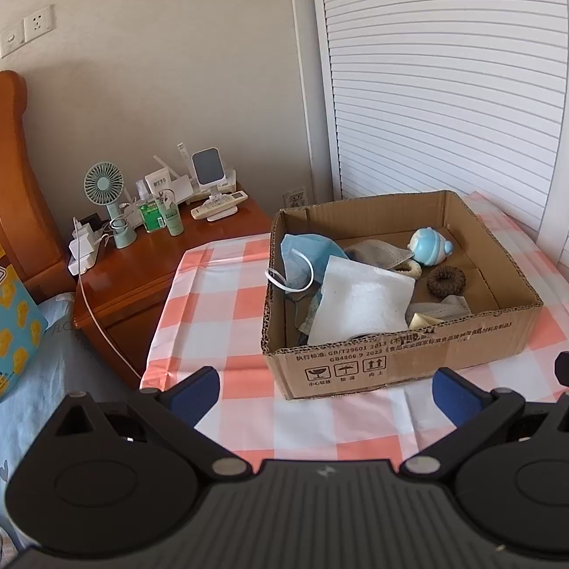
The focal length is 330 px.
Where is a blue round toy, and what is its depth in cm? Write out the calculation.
Position in the image: (429, 245)
Edges: (412, 235), (444, 259)
Size in pixels = sqrt((444 - 412)^2 + (259 - 235)^2) = 40 px
True size: about 4.9 cm
Distance from the camera = focal length * true size / size in pixels = 330 * 4.9 / 40 = 40.4 cm
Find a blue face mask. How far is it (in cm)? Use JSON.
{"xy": [306, 255], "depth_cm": 34.2}
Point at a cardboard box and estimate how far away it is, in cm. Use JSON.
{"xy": [323, 377], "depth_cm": 28.1}
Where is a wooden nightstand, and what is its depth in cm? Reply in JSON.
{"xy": [127, 285], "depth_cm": 57.2}
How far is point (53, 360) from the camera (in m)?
0.469
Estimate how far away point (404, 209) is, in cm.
45.9
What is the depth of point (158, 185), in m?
0.607
